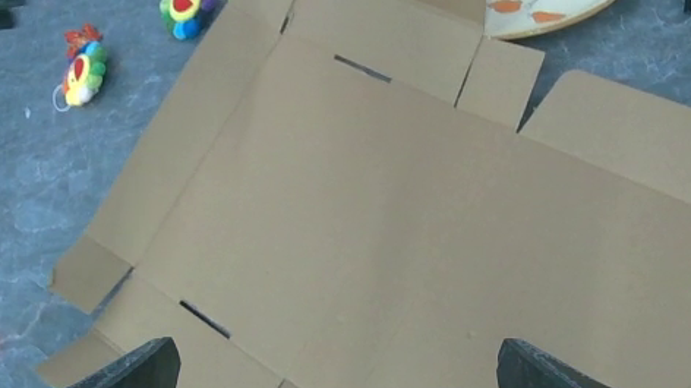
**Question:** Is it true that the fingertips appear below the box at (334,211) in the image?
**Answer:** yes

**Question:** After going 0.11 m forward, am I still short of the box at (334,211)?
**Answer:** yes

